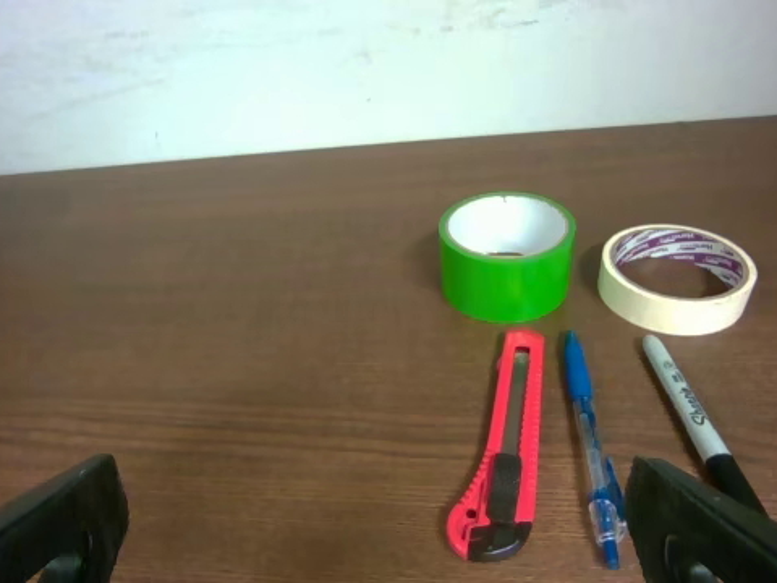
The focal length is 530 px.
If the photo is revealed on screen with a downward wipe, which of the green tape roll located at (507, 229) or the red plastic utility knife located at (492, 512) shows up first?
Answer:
the green tape roll
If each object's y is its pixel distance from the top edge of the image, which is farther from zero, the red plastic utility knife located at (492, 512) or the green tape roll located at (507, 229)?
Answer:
the red plastic utility knife
